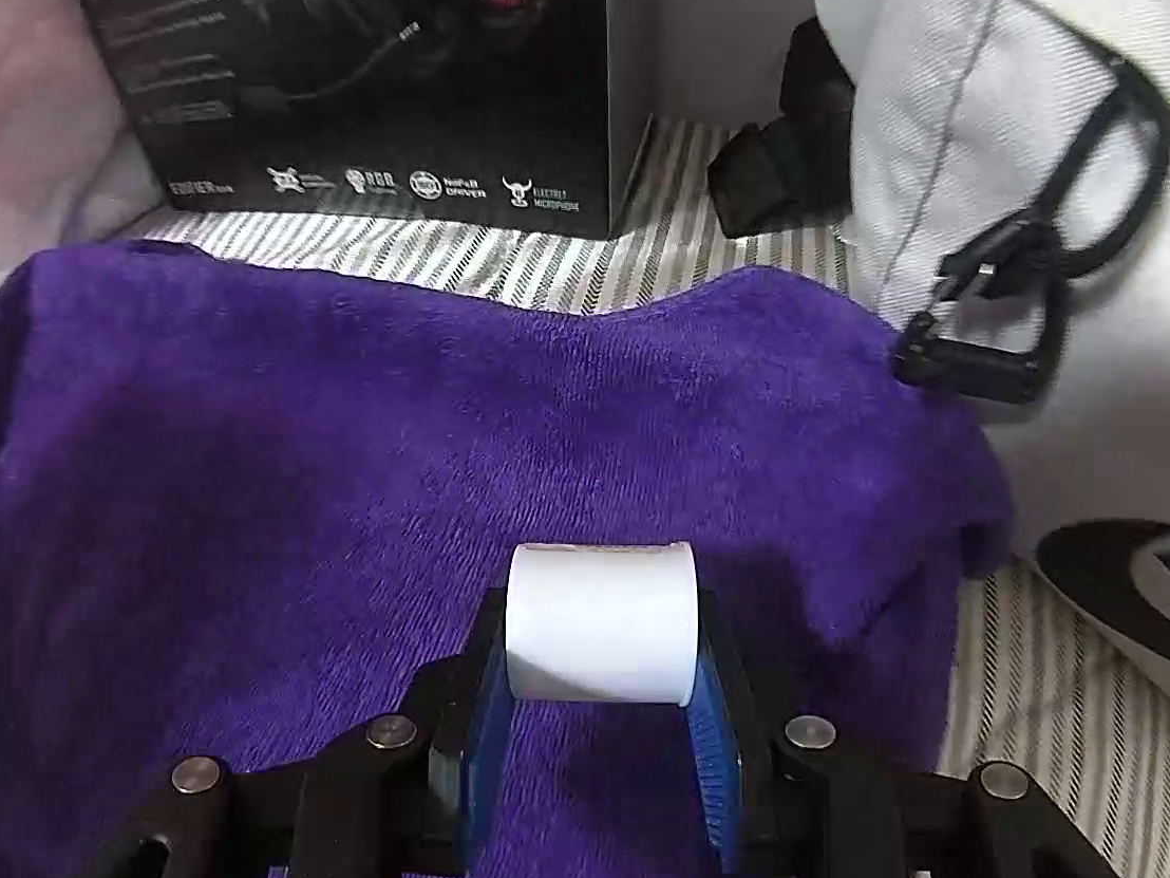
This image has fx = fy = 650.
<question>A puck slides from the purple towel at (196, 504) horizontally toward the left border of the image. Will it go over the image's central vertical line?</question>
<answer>No.</answer>
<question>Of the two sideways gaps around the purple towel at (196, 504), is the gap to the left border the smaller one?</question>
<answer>Yes.</answer>
